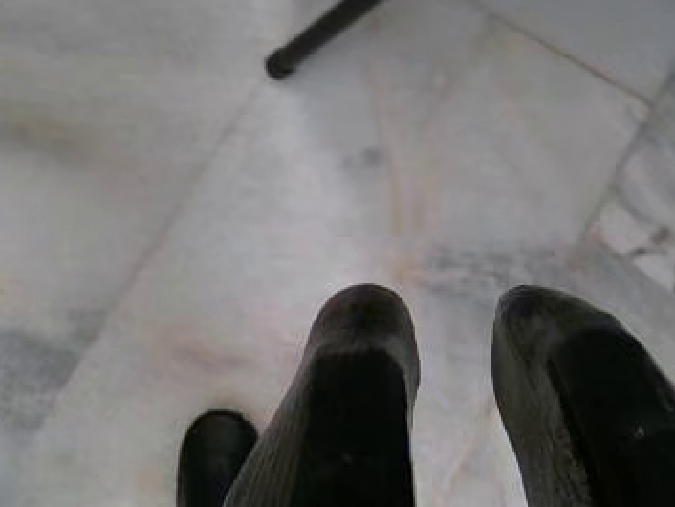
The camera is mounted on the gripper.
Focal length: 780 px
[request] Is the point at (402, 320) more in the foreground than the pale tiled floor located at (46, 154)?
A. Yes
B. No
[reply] A
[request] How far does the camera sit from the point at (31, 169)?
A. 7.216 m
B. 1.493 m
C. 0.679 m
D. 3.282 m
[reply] C
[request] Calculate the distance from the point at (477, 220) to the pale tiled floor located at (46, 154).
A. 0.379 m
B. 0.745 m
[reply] A
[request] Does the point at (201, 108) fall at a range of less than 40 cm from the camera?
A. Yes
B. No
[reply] B
